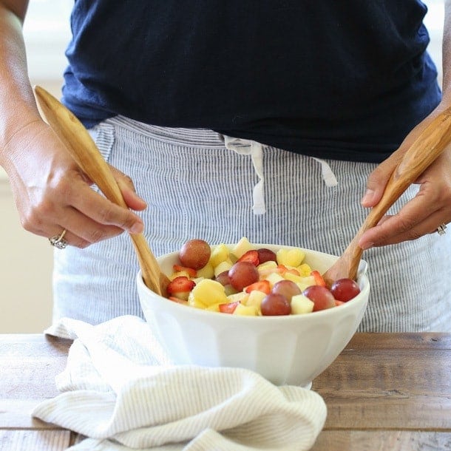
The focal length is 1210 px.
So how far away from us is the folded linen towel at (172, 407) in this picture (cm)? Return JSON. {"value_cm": 125}
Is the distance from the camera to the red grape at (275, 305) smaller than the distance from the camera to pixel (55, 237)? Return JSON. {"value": true}
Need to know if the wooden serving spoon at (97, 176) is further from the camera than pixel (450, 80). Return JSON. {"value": false}
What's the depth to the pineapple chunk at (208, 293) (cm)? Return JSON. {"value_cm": 132}
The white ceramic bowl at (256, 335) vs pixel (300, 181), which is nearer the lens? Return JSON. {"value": "white ceramic bowl at (256, 335)"}
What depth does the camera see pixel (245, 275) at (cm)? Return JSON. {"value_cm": 136}
